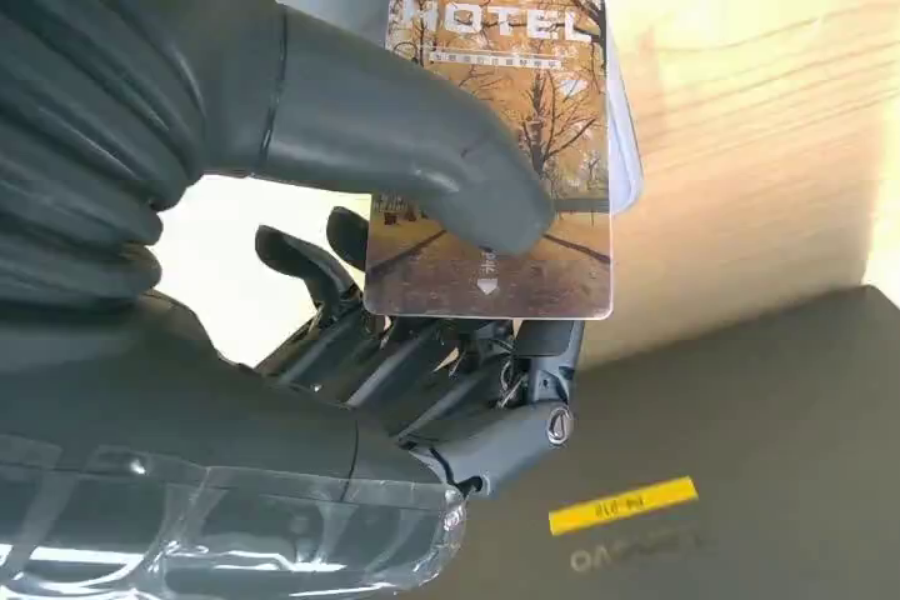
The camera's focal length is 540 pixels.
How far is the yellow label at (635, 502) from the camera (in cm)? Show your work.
Physical size ≈ 7.3 cm
Edge pixels: (550, 524), (694, 487)
Size in the image = sqrt((694 - 550)^2 + (524 - 487)^2) = 149 px
Distance = focal length * physical size / size in the image = 540 * 7.3 / 149 = 26.5 cm
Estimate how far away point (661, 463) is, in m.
0.280
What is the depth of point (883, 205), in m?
0.285
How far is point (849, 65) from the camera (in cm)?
21.3
